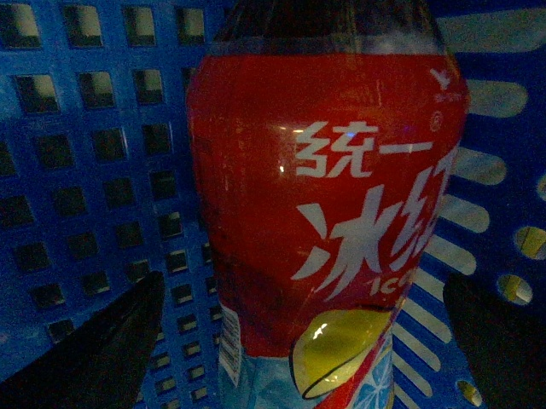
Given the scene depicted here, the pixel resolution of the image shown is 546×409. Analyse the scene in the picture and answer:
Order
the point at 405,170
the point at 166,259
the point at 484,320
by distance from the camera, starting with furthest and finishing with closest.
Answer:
the point at 166,259, the point at 484,320, the point at 405,170

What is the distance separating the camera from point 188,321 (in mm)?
130

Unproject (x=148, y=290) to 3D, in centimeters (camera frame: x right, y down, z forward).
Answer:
(-3.3, 2.2, 8.9)

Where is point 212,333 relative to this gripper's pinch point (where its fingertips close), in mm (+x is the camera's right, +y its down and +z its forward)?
(-33, 29, 38)

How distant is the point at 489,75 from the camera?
3.01 inches

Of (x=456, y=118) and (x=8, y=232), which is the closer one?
(x=456, y=118)

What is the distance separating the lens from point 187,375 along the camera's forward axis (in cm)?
14.1

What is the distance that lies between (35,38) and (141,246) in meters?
0.062

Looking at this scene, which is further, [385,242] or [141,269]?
[141,269]

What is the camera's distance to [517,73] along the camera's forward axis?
72mm

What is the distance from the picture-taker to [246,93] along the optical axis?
5.9cm

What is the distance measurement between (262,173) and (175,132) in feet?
0.167

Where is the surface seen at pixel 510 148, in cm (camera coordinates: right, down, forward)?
(5.4, -1.4, 7.7)

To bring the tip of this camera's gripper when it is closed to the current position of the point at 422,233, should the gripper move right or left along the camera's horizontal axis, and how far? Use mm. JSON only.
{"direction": "right", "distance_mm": 23}

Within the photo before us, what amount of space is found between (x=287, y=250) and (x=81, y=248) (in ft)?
0.228

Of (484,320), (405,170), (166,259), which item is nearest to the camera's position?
(405,170)

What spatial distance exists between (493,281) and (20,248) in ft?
0.422

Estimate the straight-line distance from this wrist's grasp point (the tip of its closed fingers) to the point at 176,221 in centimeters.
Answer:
4.5

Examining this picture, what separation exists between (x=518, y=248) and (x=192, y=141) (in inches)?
3.19

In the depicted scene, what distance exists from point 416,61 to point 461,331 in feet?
0.239

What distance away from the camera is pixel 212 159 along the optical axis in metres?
0.067

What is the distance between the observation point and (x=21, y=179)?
0.087 m

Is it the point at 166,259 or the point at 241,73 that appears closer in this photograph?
the point at 241,73

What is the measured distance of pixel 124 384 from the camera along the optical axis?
7.9cm

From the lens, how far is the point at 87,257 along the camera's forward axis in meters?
0.103

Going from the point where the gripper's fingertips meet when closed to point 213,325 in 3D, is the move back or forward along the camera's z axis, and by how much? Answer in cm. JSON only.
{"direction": "forward", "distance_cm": 3.6}

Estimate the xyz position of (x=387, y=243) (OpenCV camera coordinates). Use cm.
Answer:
(2.2, 0.7, 6.6)
